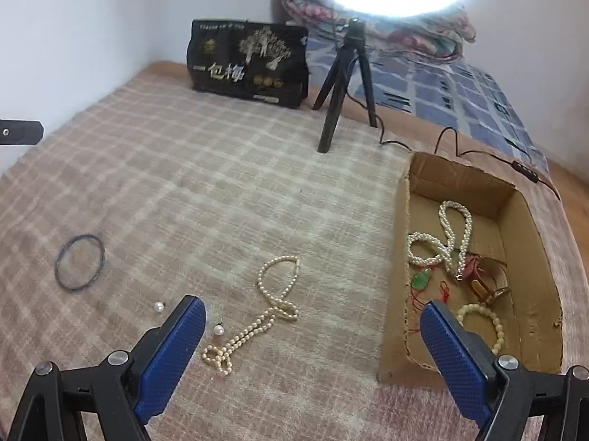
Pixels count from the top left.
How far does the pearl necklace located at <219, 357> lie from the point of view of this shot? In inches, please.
8.0
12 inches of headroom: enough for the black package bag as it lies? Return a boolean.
True
